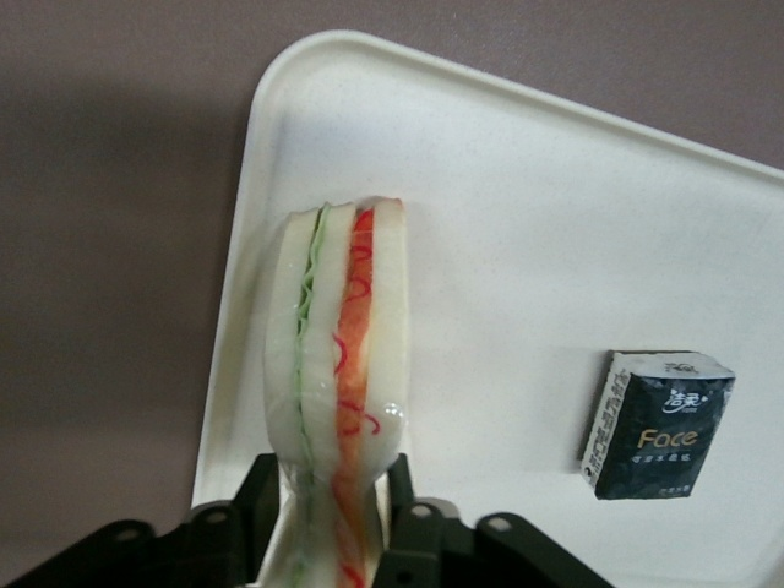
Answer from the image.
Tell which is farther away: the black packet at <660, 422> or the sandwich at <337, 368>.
That would be the black packet.
